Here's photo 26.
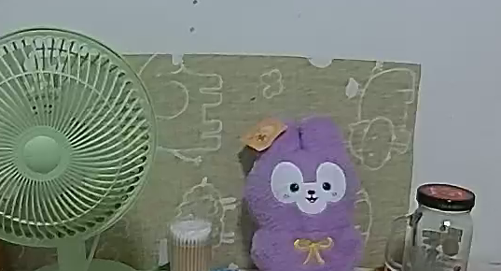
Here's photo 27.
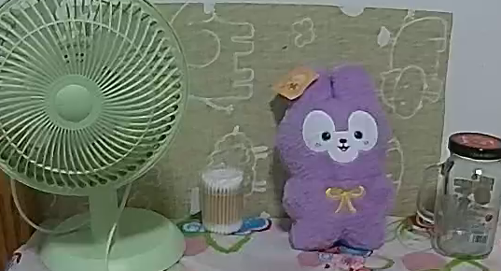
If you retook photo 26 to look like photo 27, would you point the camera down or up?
down
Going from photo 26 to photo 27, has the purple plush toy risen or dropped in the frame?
risen
